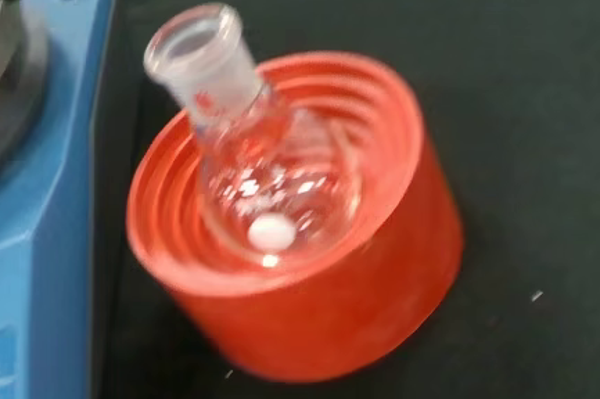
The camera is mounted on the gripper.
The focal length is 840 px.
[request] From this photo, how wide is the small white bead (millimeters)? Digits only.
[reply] 13
